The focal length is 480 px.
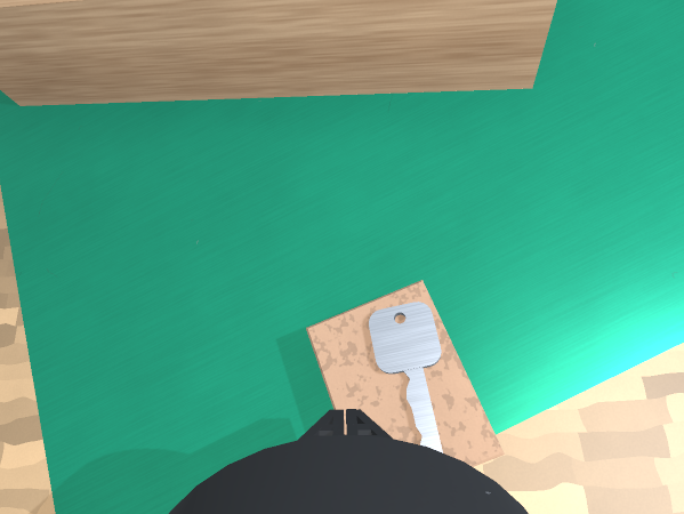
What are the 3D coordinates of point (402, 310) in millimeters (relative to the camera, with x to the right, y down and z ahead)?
(21, 19, 166)

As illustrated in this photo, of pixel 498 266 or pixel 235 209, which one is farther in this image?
pixel 235 209

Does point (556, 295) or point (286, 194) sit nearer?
point (556, 295)

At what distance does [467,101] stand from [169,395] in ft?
0.61

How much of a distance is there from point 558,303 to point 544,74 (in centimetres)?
10.9

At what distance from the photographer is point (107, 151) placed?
9.90 inches

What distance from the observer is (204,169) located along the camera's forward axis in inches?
9.29

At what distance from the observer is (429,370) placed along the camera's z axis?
0.16 meters

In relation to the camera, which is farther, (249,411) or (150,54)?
(150,54)

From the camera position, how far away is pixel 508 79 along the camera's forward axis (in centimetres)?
21.6

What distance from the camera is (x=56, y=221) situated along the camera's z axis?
0.24 m

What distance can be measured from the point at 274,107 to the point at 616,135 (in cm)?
15.7

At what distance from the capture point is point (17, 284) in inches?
9.09

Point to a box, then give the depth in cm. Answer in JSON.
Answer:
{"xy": [388, 392], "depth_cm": 16.0}

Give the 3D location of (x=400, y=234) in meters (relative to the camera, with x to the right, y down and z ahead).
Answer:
(0.025, -0.009, 0.205)

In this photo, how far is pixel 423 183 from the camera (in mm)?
212

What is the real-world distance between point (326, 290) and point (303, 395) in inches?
1.72

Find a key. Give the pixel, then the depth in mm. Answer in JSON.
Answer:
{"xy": [409, 358], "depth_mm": 159}

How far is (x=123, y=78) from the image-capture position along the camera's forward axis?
24.3 cm
